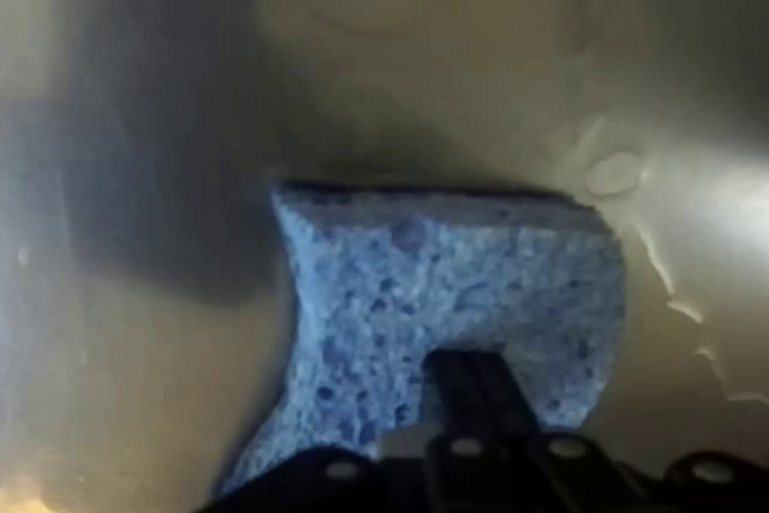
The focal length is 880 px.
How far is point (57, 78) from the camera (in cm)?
14.6
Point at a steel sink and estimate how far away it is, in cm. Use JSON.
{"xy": [67, 244], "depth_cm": 15.8}
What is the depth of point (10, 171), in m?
0.15
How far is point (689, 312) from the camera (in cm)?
19.3
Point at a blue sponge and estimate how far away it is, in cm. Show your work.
Pixel: (464, 281)
Endpoints: (291, 339), (614, 349)
Size in the image = √((614 - 291)² + (349 - 339)²) = 323 px
Real size ≈ 6.5 cm
Distance from the camera = focal length · real size / size in the image = 880 · 6.5 / 323 = 17.7 cm
